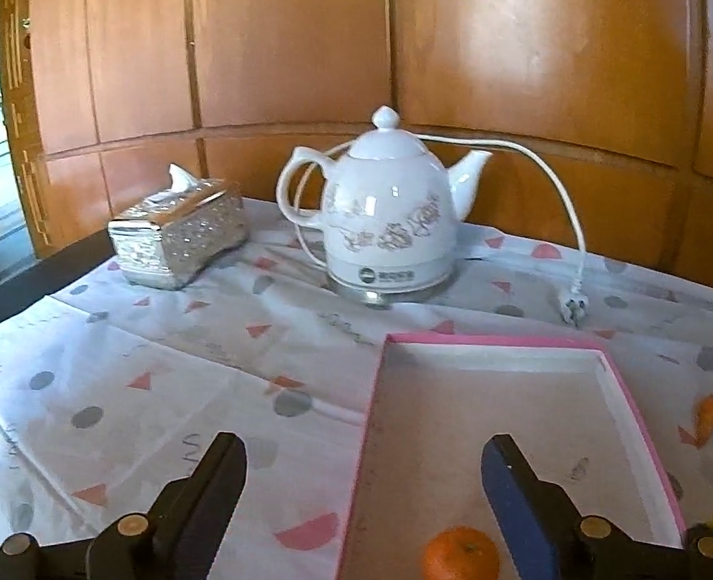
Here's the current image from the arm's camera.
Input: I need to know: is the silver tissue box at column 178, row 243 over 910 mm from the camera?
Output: Nope.
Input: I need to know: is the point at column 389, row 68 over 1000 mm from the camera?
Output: Nope.
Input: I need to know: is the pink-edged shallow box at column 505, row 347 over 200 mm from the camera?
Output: Yep.
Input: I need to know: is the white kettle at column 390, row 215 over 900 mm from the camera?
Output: Nope.
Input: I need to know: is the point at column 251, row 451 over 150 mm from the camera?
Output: Yep.
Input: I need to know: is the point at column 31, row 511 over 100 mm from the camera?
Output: Yep.
